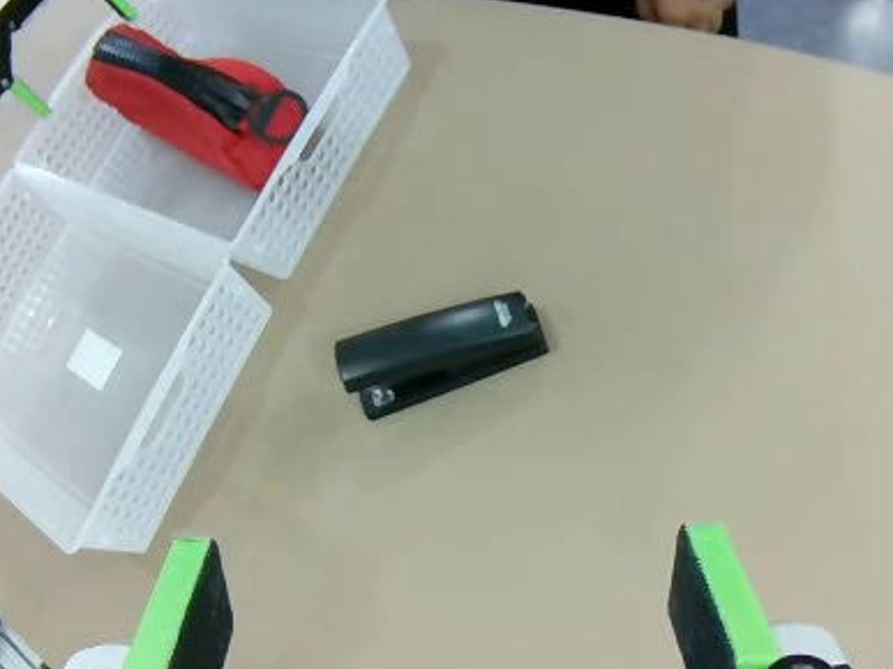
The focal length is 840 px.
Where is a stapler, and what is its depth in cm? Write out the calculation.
Position in the image: (441, 354)
Opposite edges: (344, 384), (539, 319)
Size in the image = √((539 − 344)² + (384 − 319)²) = 206 px
True size ≈ 11.5 cm
Depth = focal length × true size / size in the image = 840 × 11.5 / 206 = 46.9 cm
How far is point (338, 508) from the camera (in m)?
0.497
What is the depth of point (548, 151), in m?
0.540
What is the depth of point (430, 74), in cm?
60.5
